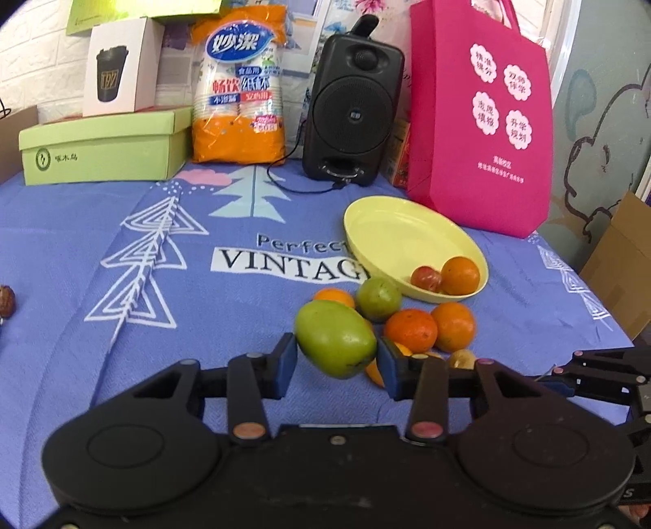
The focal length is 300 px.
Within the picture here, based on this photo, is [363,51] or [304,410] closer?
[304,410]

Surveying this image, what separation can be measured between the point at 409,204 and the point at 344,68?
216 millimetres

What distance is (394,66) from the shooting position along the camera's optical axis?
0.365 metres

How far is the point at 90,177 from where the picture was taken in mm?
309

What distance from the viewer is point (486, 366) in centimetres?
9.0

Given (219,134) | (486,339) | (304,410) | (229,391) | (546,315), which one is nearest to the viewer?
(229,391)

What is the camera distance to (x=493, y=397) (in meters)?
0.068

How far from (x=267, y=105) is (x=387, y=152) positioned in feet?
0.760

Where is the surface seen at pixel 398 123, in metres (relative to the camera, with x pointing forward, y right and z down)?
(0.477, 0.108, -0.252)

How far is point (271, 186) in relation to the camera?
0.401m

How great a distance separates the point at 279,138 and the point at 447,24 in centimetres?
33.3

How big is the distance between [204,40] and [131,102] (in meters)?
0.140

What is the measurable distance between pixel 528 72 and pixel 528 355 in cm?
51.7

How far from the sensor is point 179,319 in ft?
0.669

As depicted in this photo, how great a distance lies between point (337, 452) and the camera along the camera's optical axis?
5.3 centimetres

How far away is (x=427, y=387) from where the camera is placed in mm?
80

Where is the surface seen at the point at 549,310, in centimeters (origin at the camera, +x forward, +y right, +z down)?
(32.8, 28.2, 5.5)

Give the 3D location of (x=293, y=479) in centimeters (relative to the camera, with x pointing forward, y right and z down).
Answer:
(4.6, -0.8, 3.9)

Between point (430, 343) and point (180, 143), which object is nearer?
point (430, 343)

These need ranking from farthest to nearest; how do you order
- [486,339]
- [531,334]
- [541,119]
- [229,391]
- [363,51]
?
[541,119] → [363,51] → [531,334] → [486,339] → [229,391]

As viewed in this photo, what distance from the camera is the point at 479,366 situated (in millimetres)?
90

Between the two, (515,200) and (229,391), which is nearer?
(229,391)

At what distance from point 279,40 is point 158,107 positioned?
0.215 meters
